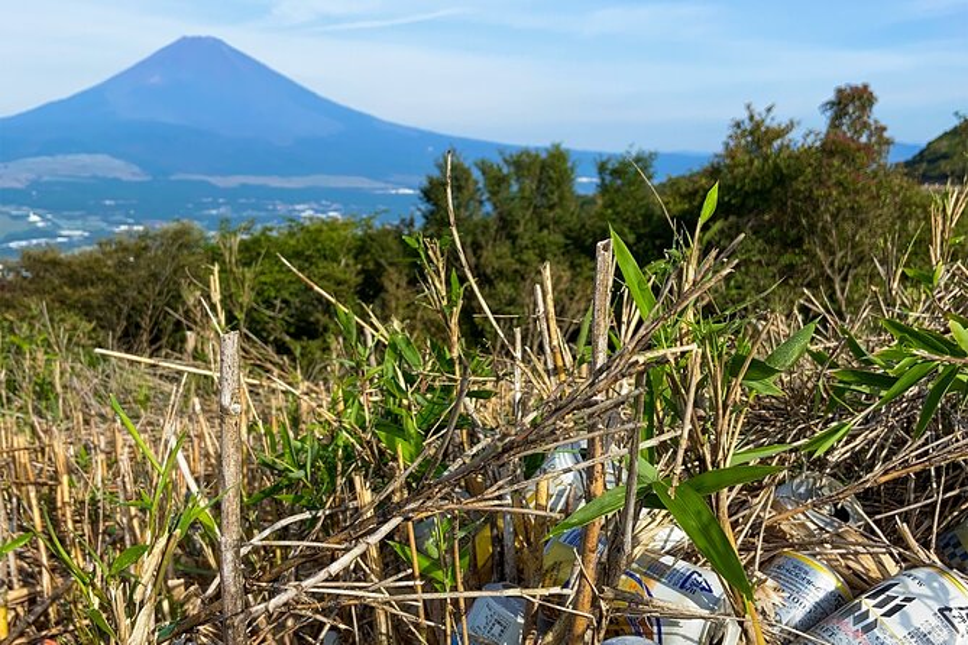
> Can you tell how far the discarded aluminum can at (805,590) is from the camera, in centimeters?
106.4 cm
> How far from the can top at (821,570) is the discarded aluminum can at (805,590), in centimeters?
2.7 cm
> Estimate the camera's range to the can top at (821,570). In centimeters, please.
108.1 cm
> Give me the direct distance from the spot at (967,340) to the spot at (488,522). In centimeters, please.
40.0 cm
